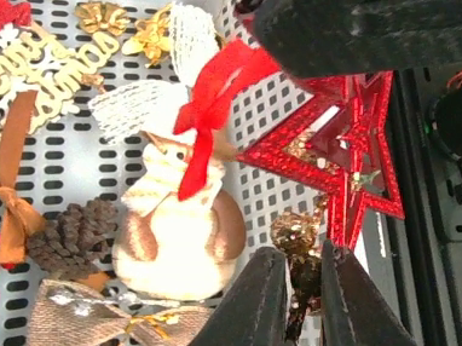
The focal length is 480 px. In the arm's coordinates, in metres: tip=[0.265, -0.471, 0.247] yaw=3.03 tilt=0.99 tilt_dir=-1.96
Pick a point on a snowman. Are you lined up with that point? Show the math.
Snowman: at (175, 219)
Where the gripper would land, going straight down: (302, 272)
Offset right in the picture ~ -0.001 m
Offset up in the picture ~ 0.060 m
Picture right, in the arm's axes = (cos(yaw), sin(yaw)) = (cos(3.03), sin(3.03)) = (-0.994, 0.111)
Picture up, in the arm's axes = (-sin(yaw), cos(yaw)) = (-0.111, -0.994)
Move = offset right * picture right + offset up * picture up = -0.001 * (-0.994, 0.111) + 0.060 * (-0.111, -0.994) = (-0.006, -0.060) m
New position = tip + move = (0.265, -0.471) + (-0.006, -0.060) = (0.259, -0.531) m
Length of the move = sqrt((-0.006)**2 + (-0.060)**2) = 0.060 m
Lined up (within 0.02 m)? 0.060 >= 0.02, so no
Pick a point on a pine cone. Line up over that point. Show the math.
Pine cone: at (78, 231)
Where the gripper would land, going straight down: (302, 272)
Offset right in the picture ~ -0.054 m
Offset up in the picture ~ 0.044 m
Picture right, in the arm's axes = (cos(yaw), sin(yaw)) = (cos(3.03), sin(3.03)) = (-0.994, 0.111)
Picture up, in the arm's axes = (-sin(yaw), cos(yaw)) = (-0.111, -0.994)
Move = offset right * picture right + offset up * picture up = -0.054 * (-0.994, 0.111) + 0.044 * (-0.111, -0.994) = (0.049, -0.050) m
New position = tip + move = (0.265, -0.471) + (0.049, -0.050) = (0.314, -0.521) m
Length of the move = sqrt(0.049**2 + (-0.050)**2) = 0.070 m
Lined up already (within 0.02 m)? 0.070 >= 0.02, so no
